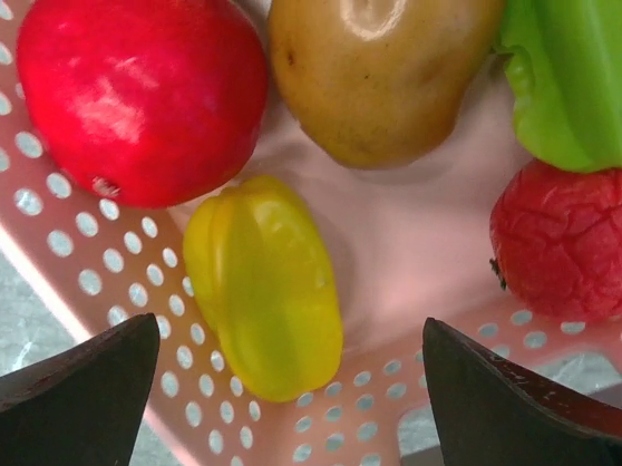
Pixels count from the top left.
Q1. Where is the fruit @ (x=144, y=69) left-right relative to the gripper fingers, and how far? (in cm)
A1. Should be 3.7 centimeters left.

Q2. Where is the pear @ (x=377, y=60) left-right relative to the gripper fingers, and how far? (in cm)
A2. Should be 2.4 centimeters right.

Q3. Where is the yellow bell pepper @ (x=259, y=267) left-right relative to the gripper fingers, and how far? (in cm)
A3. Should be 1.1 centimeters left.

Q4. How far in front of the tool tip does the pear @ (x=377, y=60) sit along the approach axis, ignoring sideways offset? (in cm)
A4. The pear @ (x=377, y=60): 4.4 centimeters.

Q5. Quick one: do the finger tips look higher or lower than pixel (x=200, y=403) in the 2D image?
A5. In the 2D image, the finger tips appear higher than pixel (x=200, y=403).

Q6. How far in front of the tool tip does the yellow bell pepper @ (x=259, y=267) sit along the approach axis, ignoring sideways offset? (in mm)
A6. The yellow bell pepper @ (x=259, y=267) is 27 millimeters ahead.

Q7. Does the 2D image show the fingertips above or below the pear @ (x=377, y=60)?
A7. In the 2D image, the fingertips are below the pear @ (x=377, y=60).

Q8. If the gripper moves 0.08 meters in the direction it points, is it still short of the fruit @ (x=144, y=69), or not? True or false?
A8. False

